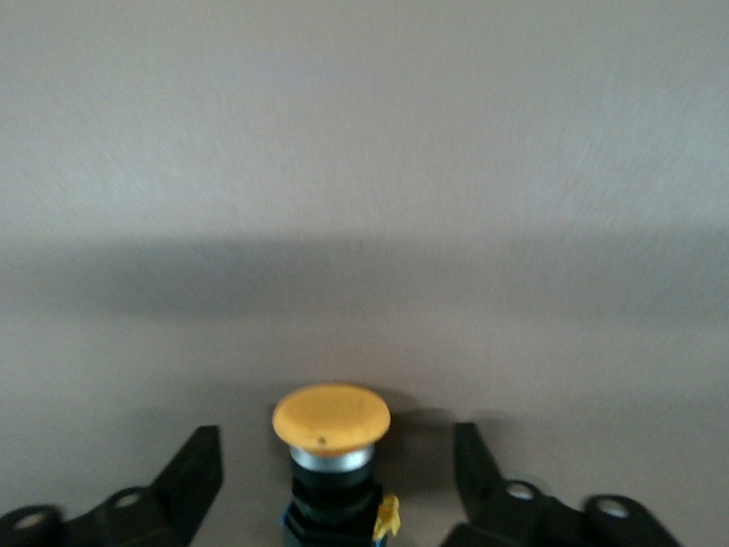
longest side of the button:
4 centimeters
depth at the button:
14 centimeters
